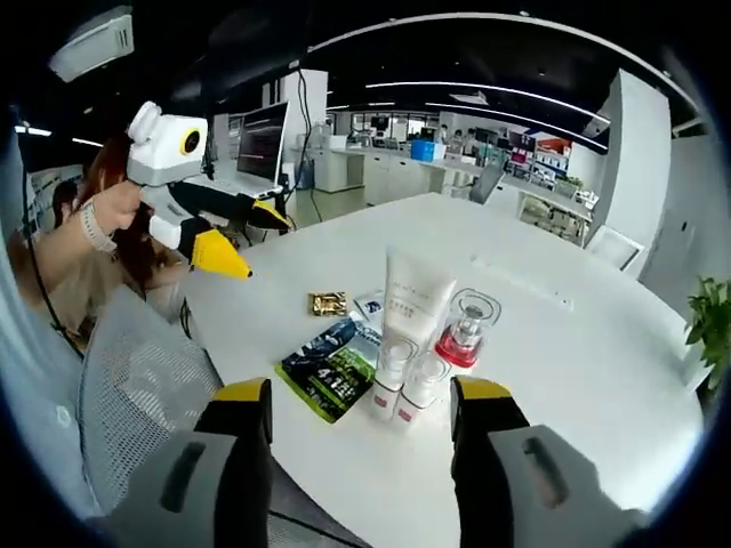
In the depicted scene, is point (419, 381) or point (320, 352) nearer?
point (419, 381)

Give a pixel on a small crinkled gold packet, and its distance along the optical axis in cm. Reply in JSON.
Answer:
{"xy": [329, 304], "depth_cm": 40.8}

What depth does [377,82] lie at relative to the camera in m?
3.978

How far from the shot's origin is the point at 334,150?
3255 mm

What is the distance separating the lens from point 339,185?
141.56 inches

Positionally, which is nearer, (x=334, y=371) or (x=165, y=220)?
(x=165, y=220)

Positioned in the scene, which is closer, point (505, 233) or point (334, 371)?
point (334, 371)

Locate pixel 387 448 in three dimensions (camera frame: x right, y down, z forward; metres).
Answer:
(0.026, 0.186, 0.207)

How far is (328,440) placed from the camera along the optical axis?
213 mm

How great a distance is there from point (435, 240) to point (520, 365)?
1.414 ft

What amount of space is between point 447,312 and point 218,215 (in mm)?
245

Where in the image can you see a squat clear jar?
(466, 329)

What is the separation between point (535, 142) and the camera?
3217mm

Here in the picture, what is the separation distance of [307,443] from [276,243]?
0.499 meters

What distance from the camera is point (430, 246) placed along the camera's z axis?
618 mm

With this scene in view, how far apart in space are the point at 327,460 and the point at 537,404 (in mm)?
280

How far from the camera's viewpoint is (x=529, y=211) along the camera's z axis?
10.791 feet

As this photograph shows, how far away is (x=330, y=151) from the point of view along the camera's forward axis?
10.704ft

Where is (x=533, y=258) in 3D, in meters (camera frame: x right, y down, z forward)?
(0.522, -0.046, 0.601)
